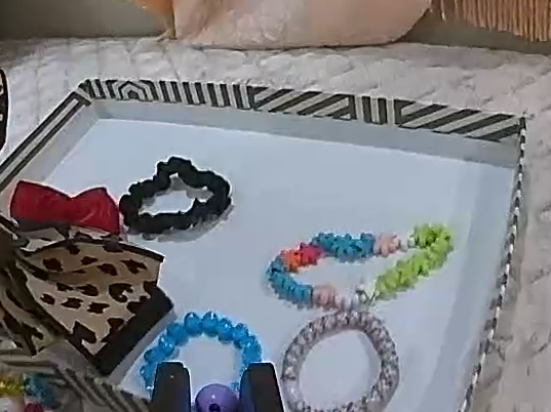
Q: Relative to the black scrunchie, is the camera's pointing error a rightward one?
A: yes
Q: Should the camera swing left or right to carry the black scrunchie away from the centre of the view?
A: right
